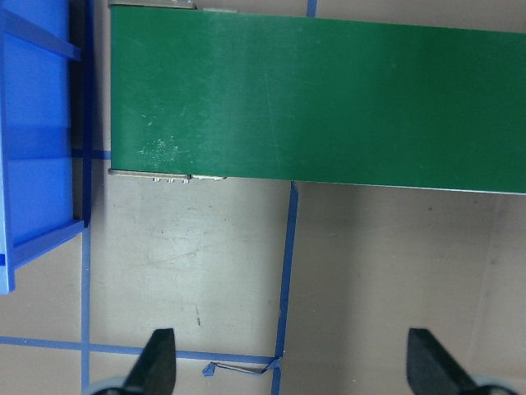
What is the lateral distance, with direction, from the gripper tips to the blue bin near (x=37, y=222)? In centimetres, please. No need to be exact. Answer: left by 23
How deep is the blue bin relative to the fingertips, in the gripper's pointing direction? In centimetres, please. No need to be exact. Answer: 21
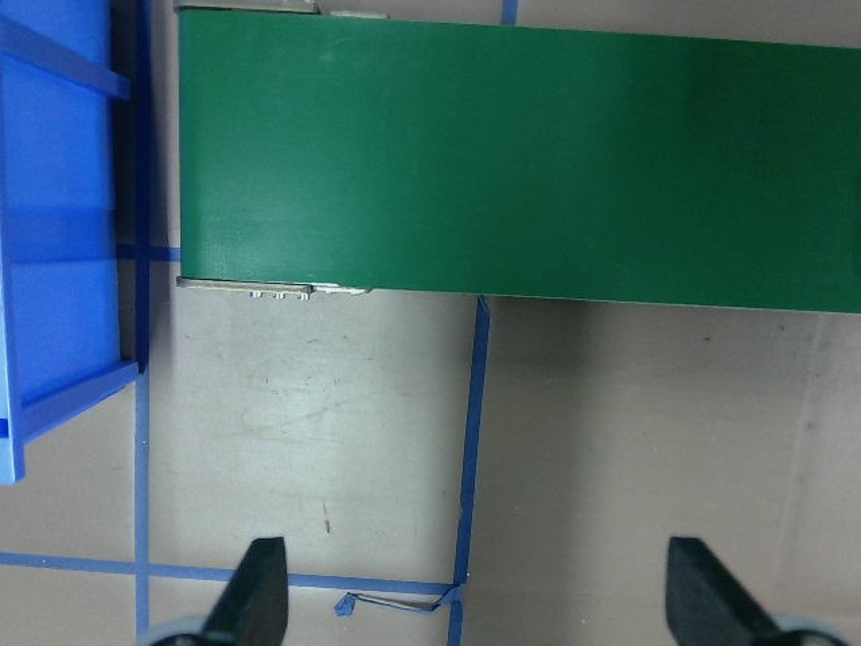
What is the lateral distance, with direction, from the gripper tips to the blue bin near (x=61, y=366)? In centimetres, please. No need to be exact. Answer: left by 23
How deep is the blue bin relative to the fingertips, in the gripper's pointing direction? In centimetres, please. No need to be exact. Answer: 21
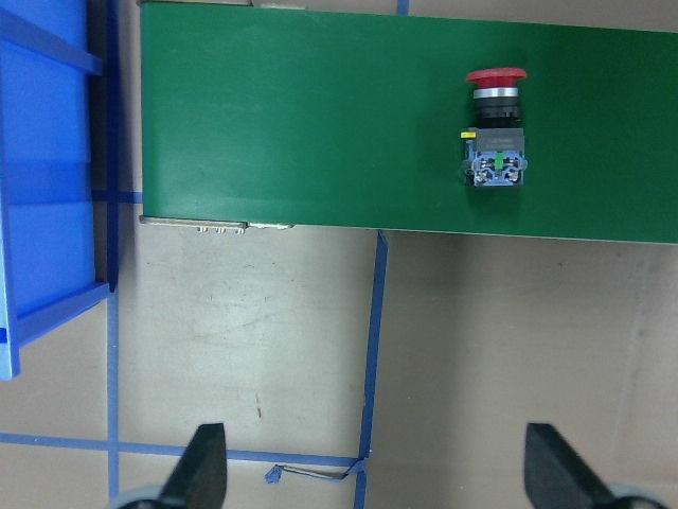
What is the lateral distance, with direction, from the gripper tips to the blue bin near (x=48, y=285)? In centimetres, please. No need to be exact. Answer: left by 23
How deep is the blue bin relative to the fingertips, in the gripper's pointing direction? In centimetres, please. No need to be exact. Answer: 20
